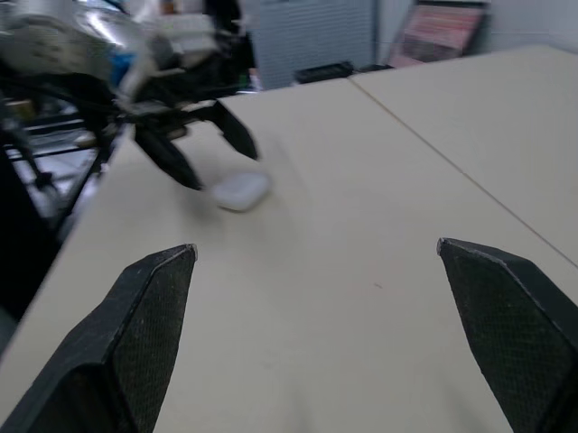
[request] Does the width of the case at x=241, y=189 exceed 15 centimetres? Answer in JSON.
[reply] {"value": false}
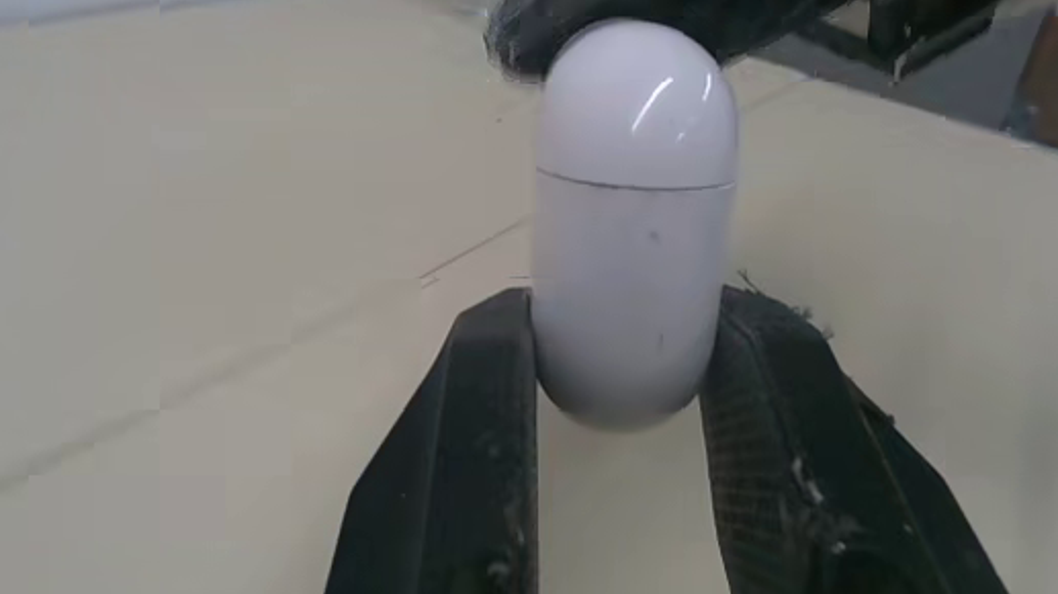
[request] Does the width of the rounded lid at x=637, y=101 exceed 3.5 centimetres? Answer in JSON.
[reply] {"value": false}
